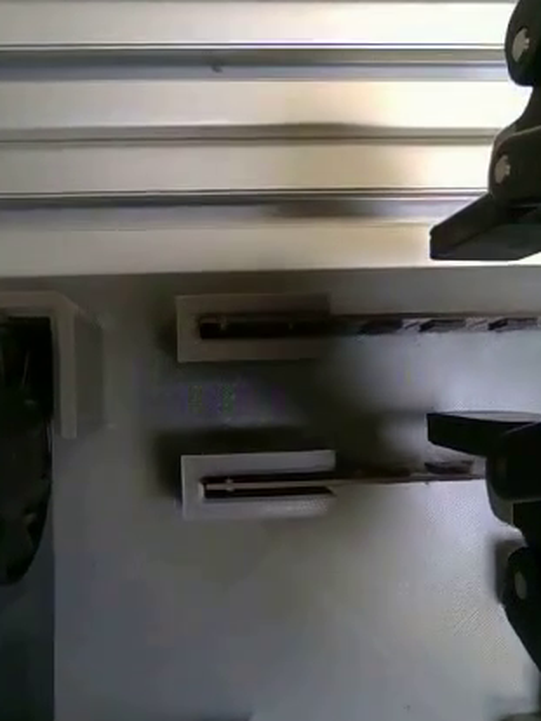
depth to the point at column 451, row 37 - 19.1 centimeters.
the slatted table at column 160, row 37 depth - 18.2 centimeters.
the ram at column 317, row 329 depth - 17.6 centimeters.
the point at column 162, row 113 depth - 18.1 centimeters.
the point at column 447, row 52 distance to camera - 19.1 centimeters.
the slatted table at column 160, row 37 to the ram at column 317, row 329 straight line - 8.7 centimeters.
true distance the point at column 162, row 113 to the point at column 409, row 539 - 12.9 centimeters.
